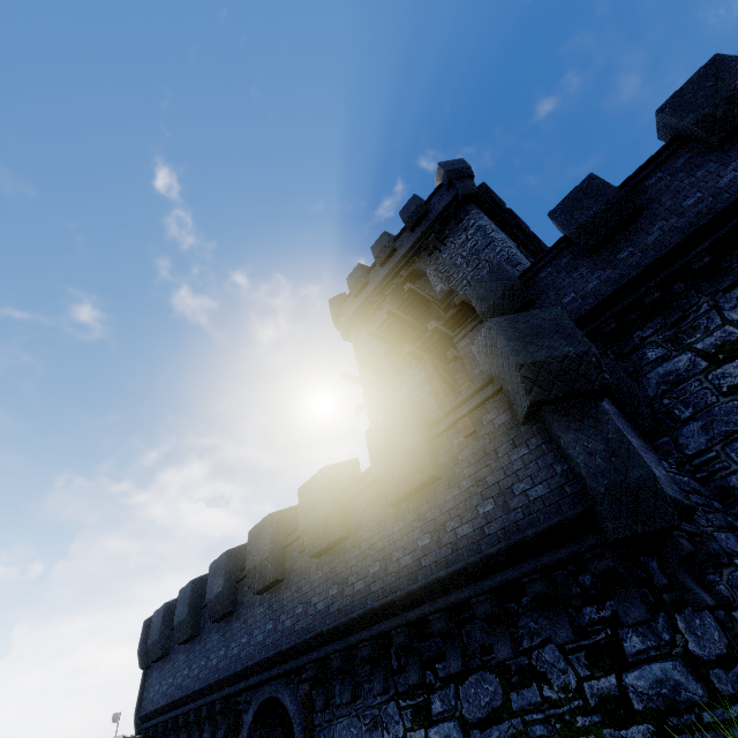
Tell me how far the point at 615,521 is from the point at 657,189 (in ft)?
26.5

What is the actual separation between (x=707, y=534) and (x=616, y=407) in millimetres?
2588

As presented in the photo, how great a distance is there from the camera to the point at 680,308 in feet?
25.8

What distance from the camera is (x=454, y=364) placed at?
14.9m

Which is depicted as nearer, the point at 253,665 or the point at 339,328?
the point at 253,665

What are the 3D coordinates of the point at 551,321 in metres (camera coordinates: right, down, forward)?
(3.23, -0.85, 6.52)

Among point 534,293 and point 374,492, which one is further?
point 534,293

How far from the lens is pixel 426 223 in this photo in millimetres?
19234

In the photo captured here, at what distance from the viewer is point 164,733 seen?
13180 millimetres

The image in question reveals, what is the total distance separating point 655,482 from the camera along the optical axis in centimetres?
489

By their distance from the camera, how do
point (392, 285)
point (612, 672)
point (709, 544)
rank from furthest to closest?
1. point (392, 285)
2. point (709, 544)
3. point (612, 672)

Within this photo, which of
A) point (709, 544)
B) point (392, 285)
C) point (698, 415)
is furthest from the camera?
point (392, 285)

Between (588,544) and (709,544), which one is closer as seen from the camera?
(588,544)

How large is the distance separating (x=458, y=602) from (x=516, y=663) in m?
1.08

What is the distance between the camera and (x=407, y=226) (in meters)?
19.9

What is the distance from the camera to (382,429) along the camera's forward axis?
8.20 meters

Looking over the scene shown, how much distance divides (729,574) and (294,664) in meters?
8.70

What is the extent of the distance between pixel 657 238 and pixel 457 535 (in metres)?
7.81

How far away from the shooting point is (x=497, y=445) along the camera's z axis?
6.44 m

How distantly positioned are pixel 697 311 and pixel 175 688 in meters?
19.3

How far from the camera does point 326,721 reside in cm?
792

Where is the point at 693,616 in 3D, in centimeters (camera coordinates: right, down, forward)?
(404, 308, 459)

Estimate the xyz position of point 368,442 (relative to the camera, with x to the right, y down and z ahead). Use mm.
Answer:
(-13, 1674, 8438)
